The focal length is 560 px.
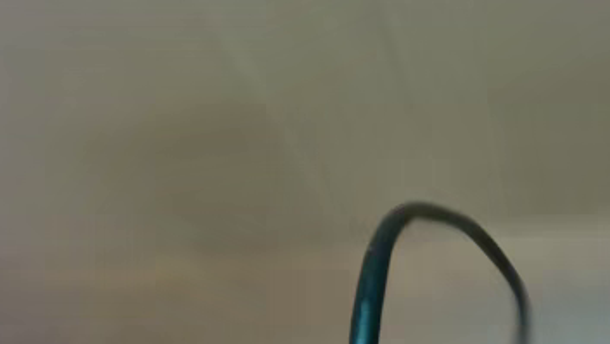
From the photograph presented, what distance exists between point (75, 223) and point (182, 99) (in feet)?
1.103

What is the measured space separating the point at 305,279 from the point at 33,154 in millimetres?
360

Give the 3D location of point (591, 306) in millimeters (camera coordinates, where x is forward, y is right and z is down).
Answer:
(503, 274, 129)

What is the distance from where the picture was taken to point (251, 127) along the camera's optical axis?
0.605 metres

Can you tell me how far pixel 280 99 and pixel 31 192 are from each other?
1.344 ft

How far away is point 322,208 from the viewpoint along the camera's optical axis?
692 mm

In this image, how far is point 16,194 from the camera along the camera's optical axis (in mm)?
794

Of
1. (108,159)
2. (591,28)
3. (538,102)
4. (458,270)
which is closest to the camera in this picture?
(591,28)

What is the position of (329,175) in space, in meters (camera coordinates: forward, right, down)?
(0.644, 0.030, 0.005)

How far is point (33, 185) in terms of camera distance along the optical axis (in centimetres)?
77.1

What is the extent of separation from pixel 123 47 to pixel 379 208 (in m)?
0.327

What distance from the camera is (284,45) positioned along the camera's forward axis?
515mm

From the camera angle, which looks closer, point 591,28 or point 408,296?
point 591,28

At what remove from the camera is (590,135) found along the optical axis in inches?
20.48

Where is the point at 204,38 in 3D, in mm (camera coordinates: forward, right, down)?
(527, -89, -120)

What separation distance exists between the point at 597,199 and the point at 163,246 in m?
0.576

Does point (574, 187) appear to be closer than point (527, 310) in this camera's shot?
No

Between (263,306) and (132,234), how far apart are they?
0.816 feet

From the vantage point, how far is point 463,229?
0.621 meters

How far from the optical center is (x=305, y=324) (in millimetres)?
635

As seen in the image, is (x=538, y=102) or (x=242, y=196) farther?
(x=242, y=196)

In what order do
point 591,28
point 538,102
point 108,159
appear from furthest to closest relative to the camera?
point 108,159 → point 538,102 → point 591,28

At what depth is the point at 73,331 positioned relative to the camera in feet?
2.600
